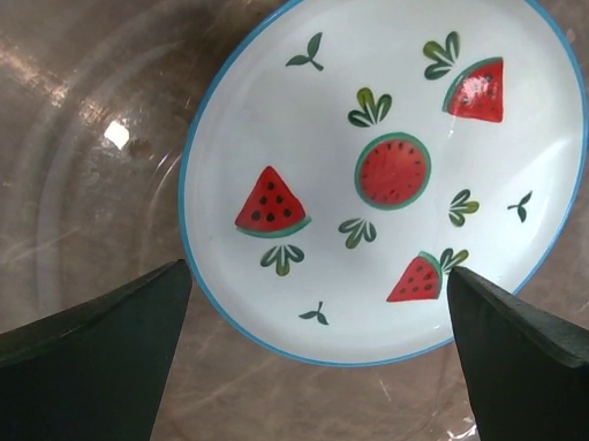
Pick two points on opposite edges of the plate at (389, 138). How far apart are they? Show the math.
True size: about 20.7 cm
Edges: (206, 293), (559, 29)
Size in pixels = sqrt((559 - 206)^2 + (293 - 29)^2) = 441 px
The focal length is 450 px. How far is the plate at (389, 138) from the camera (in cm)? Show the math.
Depth = focal length * true size / size in pixels = 450 * 20.7 / 441 = 21.1 cm
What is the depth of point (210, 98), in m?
0.177
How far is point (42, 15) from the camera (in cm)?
16.6
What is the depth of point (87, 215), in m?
0.203
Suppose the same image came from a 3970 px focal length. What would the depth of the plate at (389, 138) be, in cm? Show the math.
Depth = focal length * true size / size in pixels = 3970 * 20.7 / 441 = 186.3 cm
